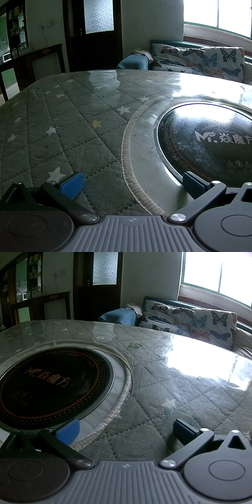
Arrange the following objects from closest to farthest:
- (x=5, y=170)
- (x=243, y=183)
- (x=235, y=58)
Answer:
(x=243, y=183)
(x=5, y=170)
(x=235, y=58)

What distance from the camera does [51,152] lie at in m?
0.200

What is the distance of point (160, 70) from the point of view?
149.4 centimetres

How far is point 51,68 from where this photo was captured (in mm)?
2190

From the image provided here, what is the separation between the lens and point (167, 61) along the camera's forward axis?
5.179 feet

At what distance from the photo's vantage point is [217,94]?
344mm

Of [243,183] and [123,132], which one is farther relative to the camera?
[123,132]

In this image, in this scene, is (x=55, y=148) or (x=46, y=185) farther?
(x=55, y=148)

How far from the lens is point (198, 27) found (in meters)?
1.884

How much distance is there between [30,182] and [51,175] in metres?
0.031

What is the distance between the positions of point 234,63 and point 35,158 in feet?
6.514

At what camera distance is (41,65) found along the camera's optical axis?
218.1cm

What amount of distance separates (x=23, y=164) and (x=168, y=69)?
5.128 ft

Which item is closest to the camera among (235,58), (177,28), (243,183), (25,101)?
(243,183)

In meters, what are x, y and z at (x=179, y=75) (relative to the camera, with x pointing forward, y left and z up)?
(0.469, -0.174, 0.170)

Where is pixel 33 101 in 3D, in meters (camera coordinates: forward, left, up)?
(0.375, 0.260, 0.075)

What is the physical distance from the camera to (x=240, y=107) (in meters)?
0.291

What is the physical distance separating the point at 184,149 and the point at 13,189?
0.197 metres

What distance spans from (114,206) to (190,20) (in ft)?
9.171

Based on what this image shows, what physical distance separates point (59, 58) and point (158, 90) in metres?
2.240

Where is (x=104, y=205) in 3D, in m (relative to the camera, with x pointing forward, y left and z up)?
(0.134, 0.022, -0.077)

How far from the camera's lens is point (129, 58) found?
1338mm

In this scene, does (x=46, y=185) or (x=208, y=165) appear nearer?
(x=46, y=185)
